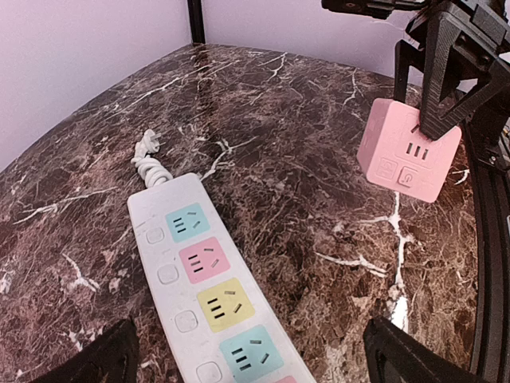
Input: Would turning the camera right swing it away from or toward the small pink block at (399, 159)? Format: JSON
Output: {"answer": "toward"}
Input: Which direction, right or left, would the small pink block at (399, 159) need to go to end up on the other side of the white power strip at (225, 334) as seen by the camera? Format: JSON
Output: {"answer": "left"}
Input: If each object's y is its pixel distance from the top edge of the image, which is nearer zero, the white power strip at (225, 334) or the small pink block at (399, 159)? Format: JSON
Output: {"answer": "the small pink block"}
